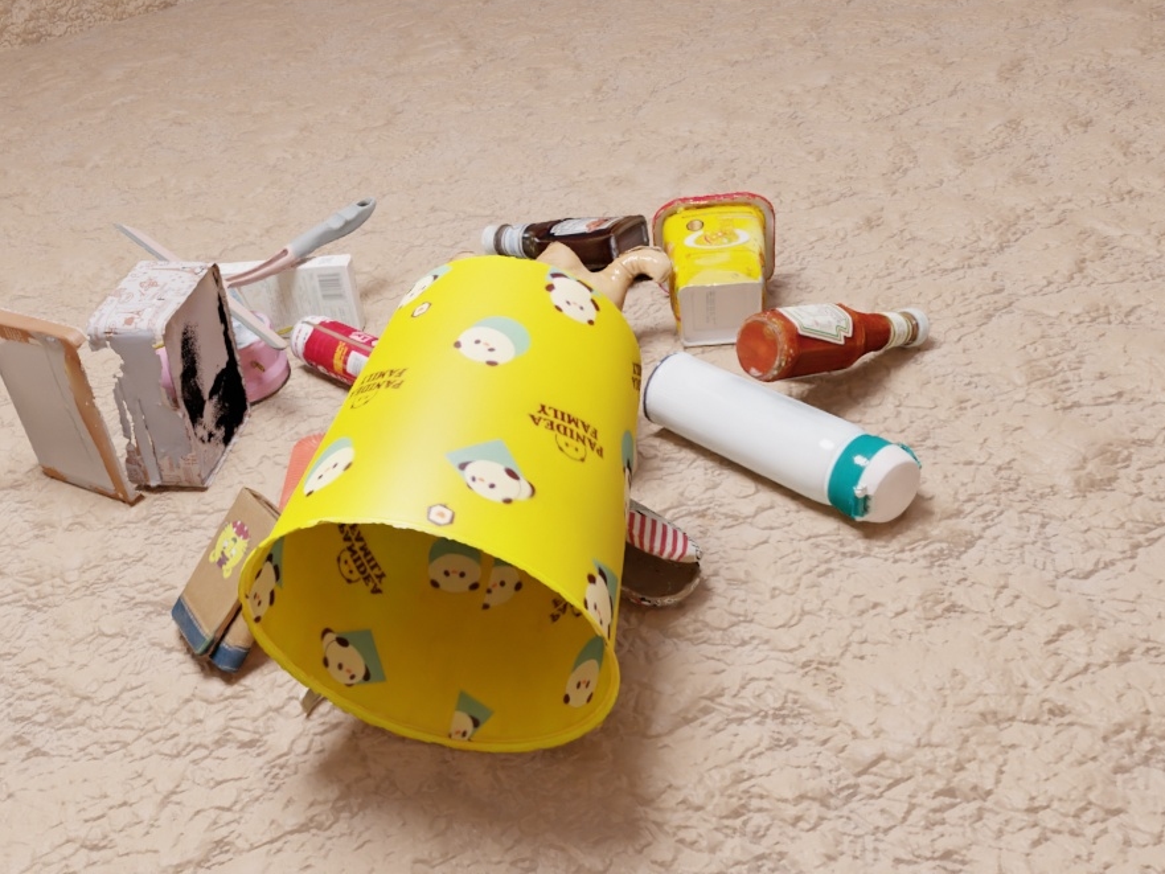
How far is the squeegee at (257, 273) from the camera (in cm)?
123.7
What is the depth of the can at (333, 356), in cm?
119.3
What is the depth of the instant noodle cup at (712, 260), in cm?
115.8
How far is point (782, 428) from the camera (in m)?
0.918
